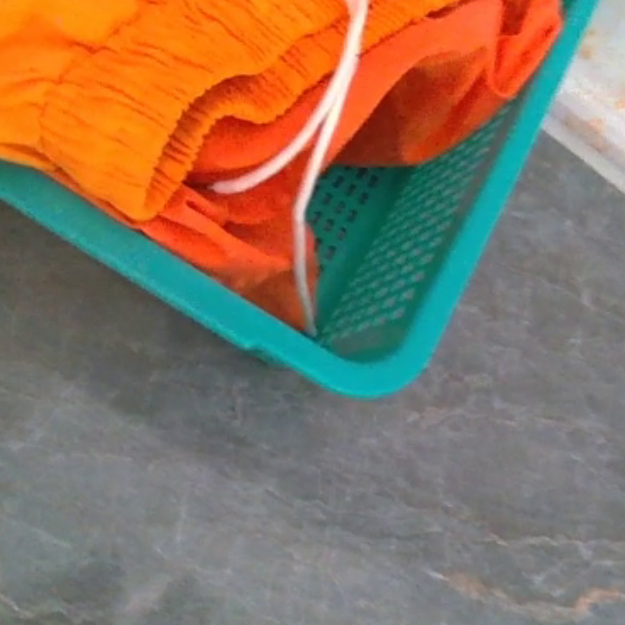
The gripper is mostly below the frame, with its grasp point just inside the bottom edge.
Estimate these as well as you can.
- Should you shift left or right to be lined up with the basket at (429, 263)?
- Right
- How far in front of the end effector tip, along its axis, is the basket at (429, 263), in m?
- 0.215 meters
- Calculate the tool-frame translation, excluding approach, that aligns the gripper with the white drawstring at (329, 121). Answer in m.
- 0.002 meters to the right / 0.043 meters up
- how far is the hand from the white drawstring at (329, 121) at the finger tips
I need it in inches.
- 7.9 inches
